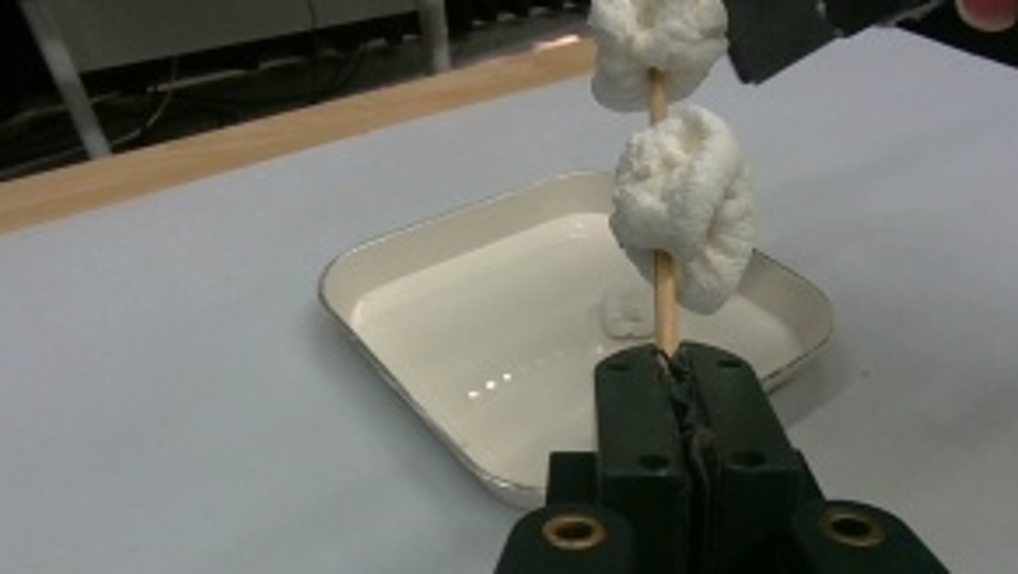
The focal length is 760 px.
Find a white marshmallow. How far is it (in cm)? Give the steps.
Position in the image: (659, 15)
Edges: (596, 38), (722, 38)
Size in pixels = 722 - 596 = 126 px
Real size ~ 2.0 cm
Distance = focal length * real size / size in pixels = 760 * 2.0 / 126 = 12.1 cm
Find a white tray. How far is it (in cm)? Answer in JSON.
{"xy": [463, 299], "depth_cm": 30.3}
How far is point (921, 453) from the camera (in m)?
0.251
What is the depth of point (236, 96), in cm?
191.0
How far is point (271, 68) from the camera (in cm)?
200.9
